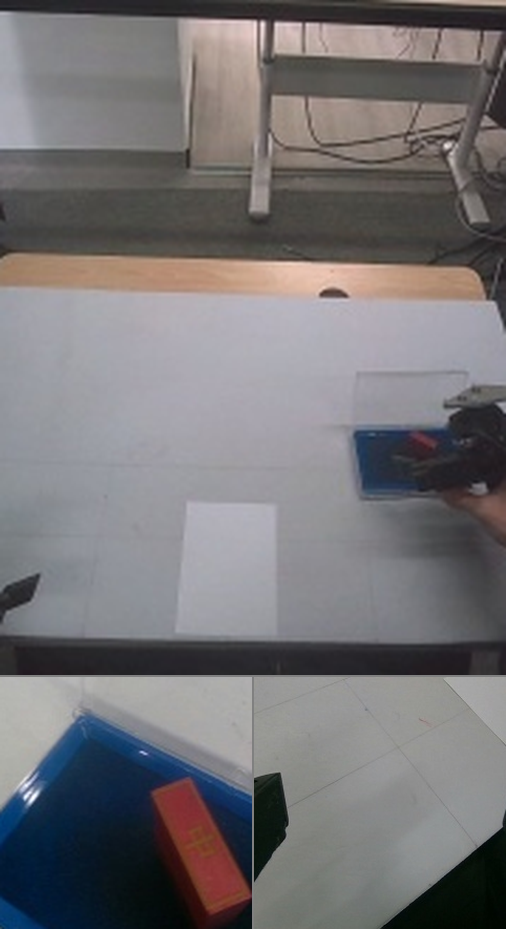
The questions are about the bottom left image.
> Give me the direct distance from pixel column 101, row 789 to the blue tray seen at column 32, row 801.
1.0 inches
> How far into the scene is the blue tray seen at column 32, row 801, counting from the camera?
5.9 inches
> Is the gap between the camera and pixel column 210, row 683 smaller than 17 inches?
Yes
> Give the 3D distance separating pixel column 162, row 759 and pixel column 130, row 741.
0.6 inches
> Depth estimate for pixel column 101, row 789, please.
5.9 inches
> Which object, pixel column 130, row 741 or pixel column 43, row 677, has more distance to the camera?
Pixel column 43, row 677
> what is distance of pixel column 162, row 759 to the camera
5.8 inches
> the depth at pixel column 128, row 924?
5.0 inches
